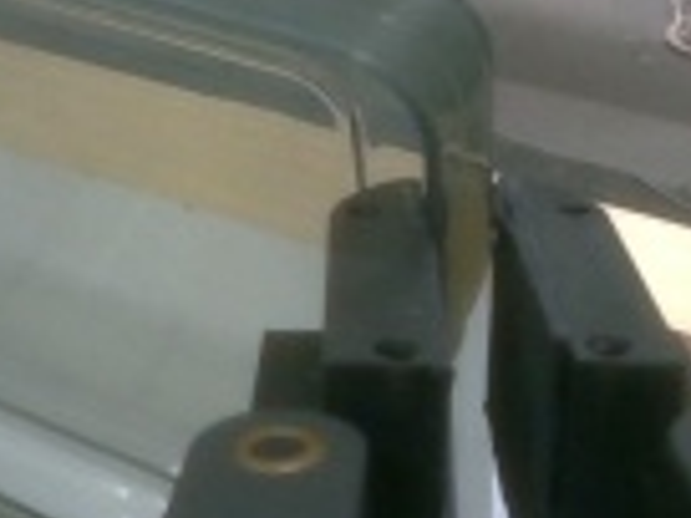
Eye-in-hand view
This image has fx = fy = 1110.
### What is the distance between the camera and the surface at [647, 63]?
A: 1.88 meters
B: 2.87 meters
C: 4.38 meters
A

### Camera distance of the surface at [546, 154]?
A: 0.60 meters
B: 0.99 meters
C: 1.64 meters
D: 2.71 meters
C

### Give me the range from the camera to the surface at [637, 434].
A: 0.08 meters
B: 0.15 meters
A

